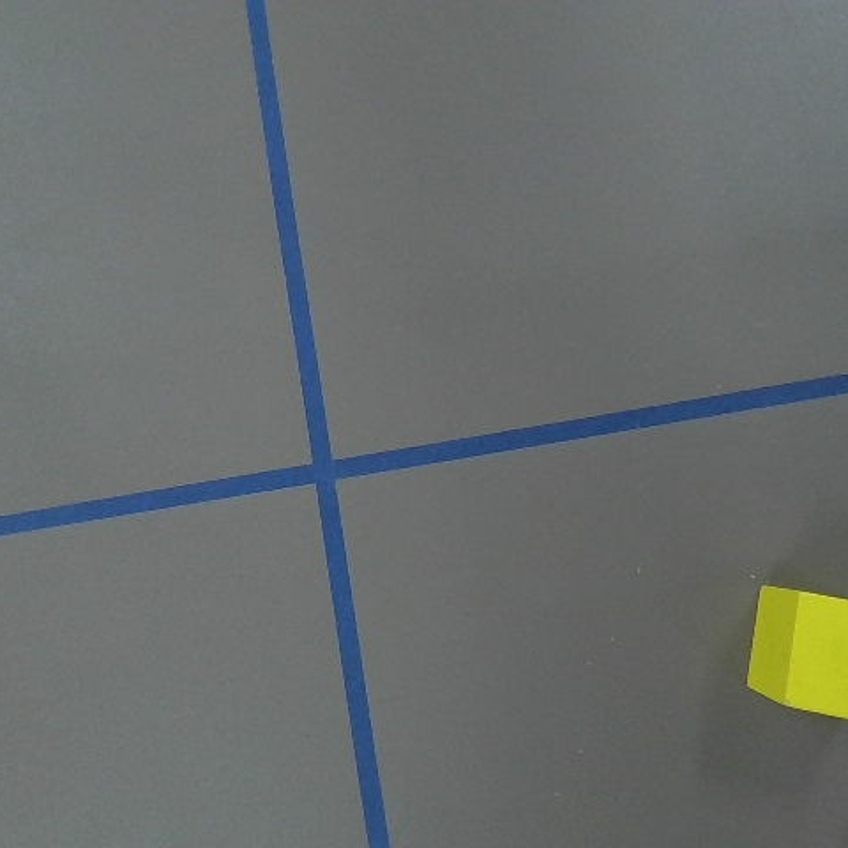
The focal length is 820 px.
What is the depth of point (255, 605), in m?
0.409
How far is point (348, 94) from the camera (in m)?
0.439
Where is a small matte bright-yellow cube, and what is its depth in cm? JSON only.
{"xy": [827, 654], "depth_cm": 35.1}
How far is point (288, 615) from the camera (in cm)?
40.8
